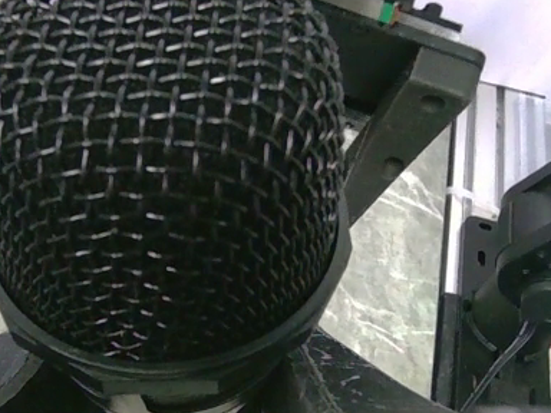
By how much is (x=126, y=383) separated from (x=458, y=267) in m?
0.489

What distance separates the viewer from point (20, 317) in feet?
0.252

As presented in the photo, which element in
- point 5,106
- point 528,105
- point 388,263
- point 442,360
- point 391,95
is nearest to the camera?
point 5,106

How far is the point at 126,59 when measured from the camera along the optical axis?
0.208 feet

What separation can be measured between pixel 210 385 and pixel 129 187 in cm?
3.6

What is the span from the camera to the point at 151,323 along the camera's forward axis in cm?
7.2

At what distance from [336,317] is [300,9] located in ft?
1.419

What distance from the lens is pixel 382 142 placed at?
22.1 cm

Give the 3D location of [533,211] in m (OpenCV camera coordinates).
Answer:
(0.161, 0.003, 0.408)

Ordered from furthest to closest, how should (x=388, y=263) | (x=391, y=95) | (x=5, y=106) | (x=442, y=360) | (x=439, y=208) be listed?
(x=439, y=208), (x=388, y=263), (x=442, y=360), (x=391, y=95), (x=5, y=106)

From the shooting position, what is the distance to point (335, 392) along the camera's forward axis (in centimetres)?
8.3

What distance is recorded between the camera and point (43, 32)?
63mm

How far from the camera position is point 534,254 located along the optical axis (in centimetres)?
38.8

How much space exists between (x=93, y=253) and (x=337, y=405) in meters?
0.036

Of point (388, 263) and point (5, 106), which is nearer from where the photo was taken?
point (5, 106)

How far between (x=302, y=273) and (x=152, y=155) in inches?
1.14

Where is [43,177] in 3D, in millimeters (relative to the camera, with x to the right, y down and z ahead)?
(-24, -3, 62)

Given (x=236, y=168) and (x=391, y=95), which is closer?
(x=236, y=168)

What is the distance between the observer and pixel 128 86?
0.062 metres

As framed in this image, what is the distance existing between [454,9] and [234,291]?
0.621 m

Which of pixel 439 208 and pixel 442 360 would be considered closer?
pixel 442 360

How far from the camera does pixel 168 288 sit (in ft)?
0.230

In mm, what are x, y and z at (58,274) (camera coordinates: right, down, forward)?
(-25, 8, 68)
